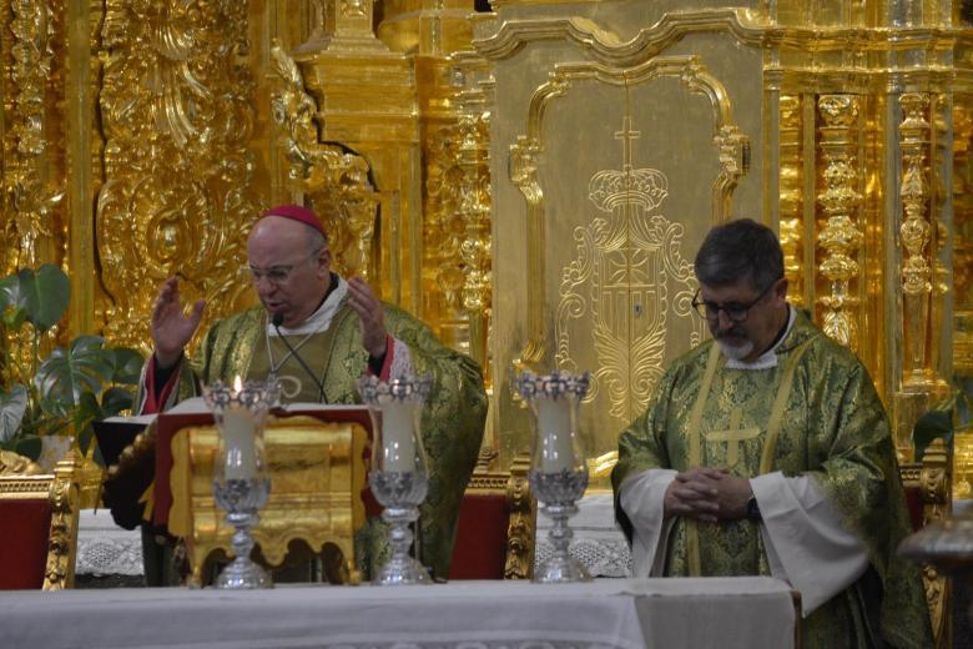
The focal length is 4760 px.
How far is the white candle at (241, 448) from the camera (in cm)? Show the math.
Edge pixels: (237, 406), (241, 480)
Real size ≈ 16.6 cm
Size in pixels = √((241 - 237)² + (480 - 406)²) = 74 px
Distance from the camera = focal length × real size / size in pixels = 4760 × 16.6 / 74 = 1067.8 cm
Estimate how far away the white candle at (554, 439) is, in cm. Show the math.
Edge pixels: (552, 397), (555, 473)
Real size ≈ 17.7 cm
Size in pixels = √((555 - 552)² + (473 - 397)²) = 76 px
Distance from the camera = focal length × real size / size in pixels = 4760 × 17.7 / 76 = 1108.6 cm
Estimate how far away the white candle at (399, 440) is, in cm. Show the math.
Edge pixels: (399, 400), (399, 473)
Real size ≈ 16.7 cm
Size in pixels = 473 - 400 = 73 px
Distance from the camera = focal length × real size / size in pixels = 4760 × 16.7 / 73 = 1088.9 cm
